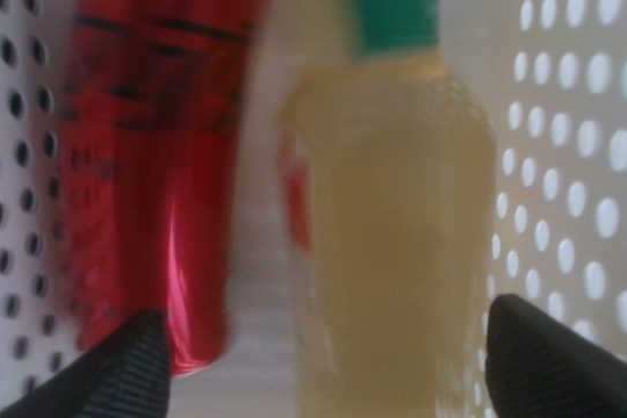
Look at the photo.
**Describe the move, relative to the hand, that would put the fingertips at the bottle at (388, 155).**
Right by 23 mm / up by 21 mm / forward by 91 mm.

